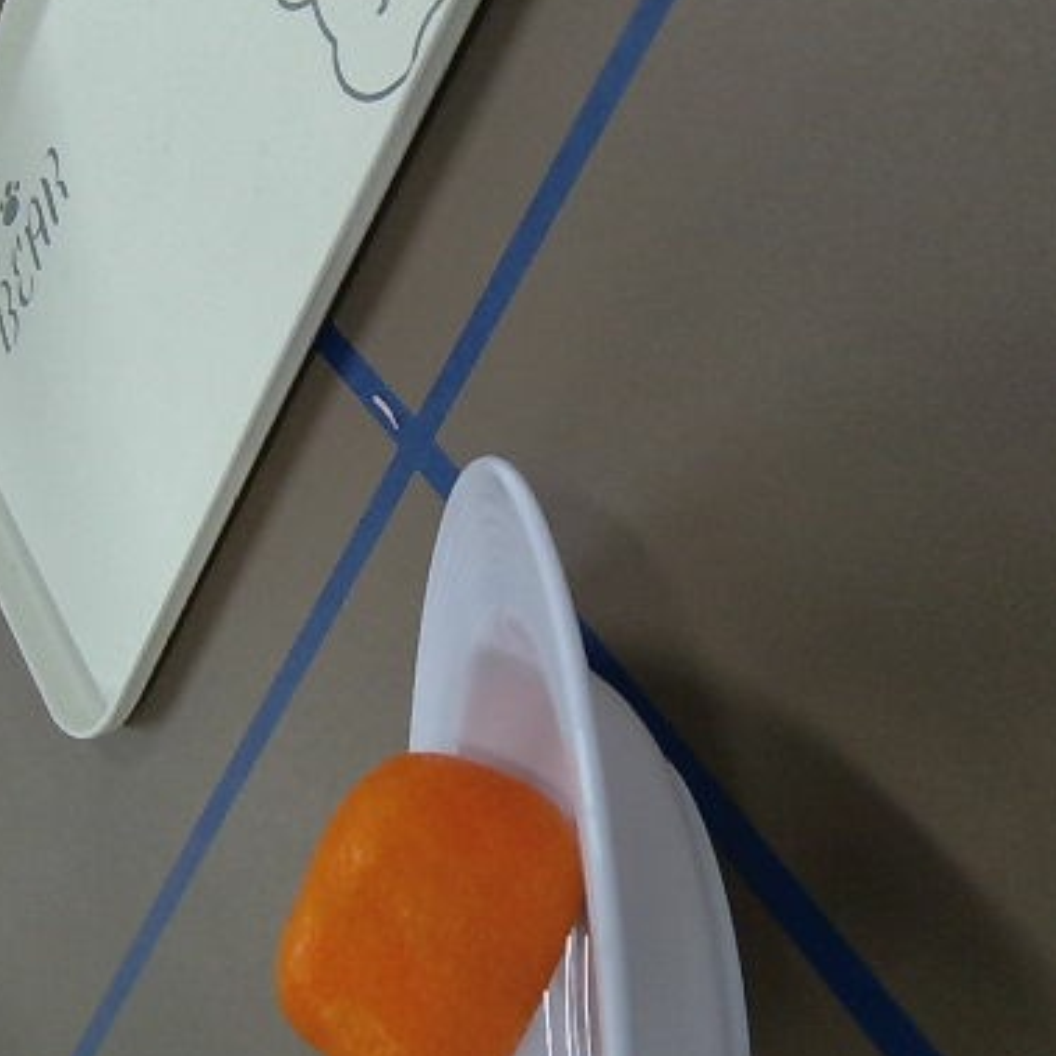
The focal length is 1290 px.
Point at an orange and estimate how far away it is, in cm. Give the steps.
Position in the image: (438, 906)
Opposite edges: (309, 872), (544, 982)
Span in pixels = sqrt((544 - 309)^2 + (982 - 872)^2) = 259 px
True span ≈ 4.3 cm
Distance from the camera = focal length * true span / span in pixels = 1290 * 4.3 / 259 = 21.4 cm
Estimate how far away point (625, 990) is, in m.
0.156
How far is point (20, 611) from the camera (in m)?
0.512
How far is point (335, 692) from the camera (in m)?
0.383
